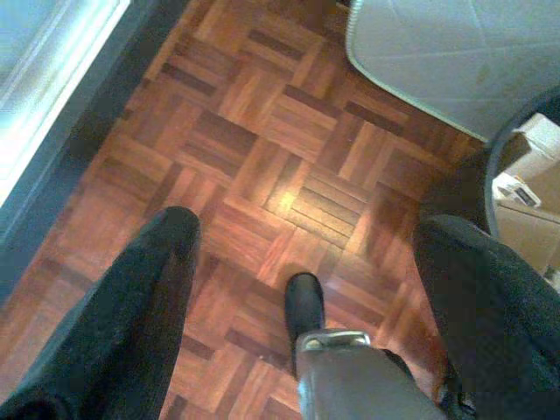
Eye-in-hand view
- Looking at this photo, what's the depth of the spot at (417, 242) in inches?
- ~4.0 in
- Looking at this photo, what's the depth of the spot at (376, 219) in inches?
- ~26.7 in
- Looking at this photo, what's the depth of the spot at (77, 104) in inches?
- ~23.8 in
- Looking at this photo, what's the depth of the spot at (544, 270) in inches?
- ~19.5 in
